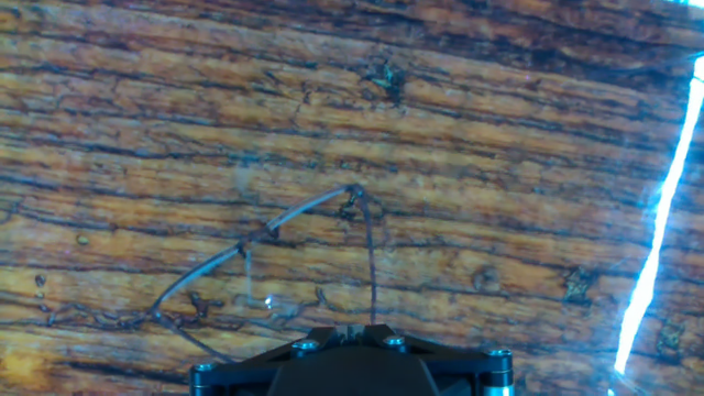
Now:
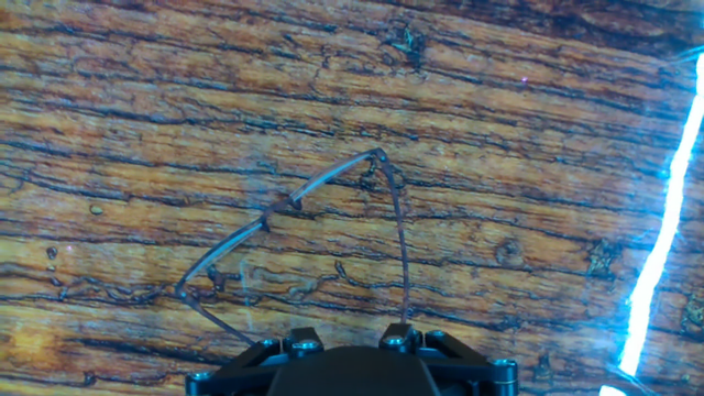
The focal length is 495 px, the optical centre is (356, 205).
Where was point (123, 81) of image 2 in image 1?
[108, 118]
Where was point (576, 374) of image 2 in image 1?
[553, 395]
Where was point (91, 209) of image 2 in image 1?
[78, 239]
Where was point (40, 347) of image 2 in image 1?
[29, 369]
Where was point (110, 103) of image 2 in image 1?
[95, 139]
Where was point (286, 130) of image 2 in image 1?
[268, 163]
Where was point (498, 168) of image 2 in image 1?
[476, 199]
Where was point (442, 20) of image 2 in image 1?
[422, 56]
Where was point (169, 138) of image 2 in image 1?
[153, 171]
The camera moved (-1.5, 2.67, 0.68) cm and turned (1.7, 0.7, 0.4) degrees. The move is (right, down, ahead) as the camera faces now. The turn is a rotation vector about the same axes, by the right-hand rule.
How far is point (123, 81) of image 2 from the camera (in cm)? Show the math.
In image 1: (108, 118)
Lens distortion: small
Corrected for the turn = (108, 118) rotated by (-1.7, -0.7, -0.4) degrees = (101, 134)
Disparity in y = 134 - 81 = 53 px
Pixels from centre = 134 - 205 = -71 px
Depth = (focal length * move down - pixels from centre * move ahead) / disparity = (495 * 2.67 - (-71) * 0.68) / 53 = (1321.65 - (-48.28)) / 53 = 1369.93 / 53 = 25.8 cm
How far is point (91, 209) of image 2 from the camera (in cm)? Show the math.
In image 1: (78, 239)
Lens distortion: small
Corrected for the turn = (78, 239) rotated by (-1.7, -0.7, -0.4) degrees = (70, 256)
Disparity in y = 256 - 209 = 47 px
Pixels from centre = 256 - 205 = 51 px
Depth = (focal length * move down - pixels from centre * move ahead) / disparity = (495 * 2.67 - 51 * 0.68) / 47 = (1321.65 - 34.68) / 47 = 1286.97 / 47 = 27.4 cm
